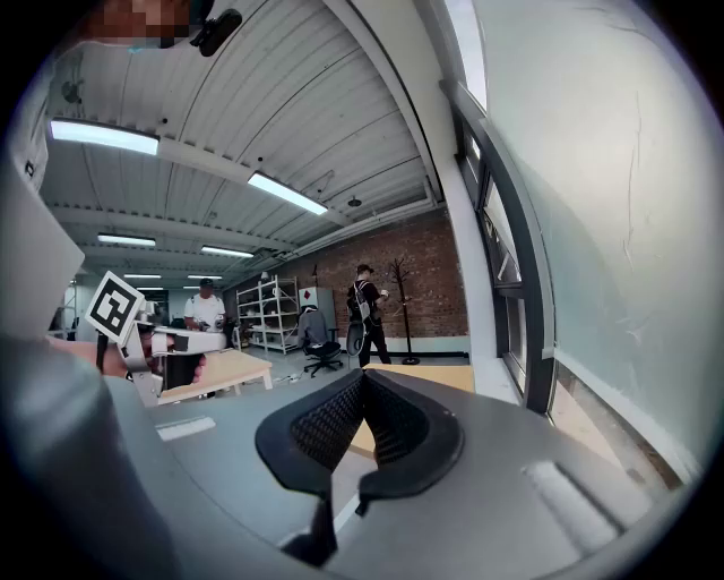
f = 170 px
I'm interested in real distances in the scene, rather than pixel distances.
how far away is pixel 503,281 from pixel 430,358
The distance is about 1.91 metres.

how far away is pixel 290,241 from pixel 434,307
The distance is about 3.94 metres.

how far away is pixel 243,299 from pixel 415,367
The distance is about 6.63 metres.

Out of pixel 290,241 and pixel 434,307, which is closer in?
Going with pixel 434,307.

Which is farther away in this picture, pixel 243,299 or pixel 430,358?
Pixel 243,299 sits farther back.

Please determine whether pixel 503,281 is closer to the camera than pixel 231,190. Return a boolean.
True

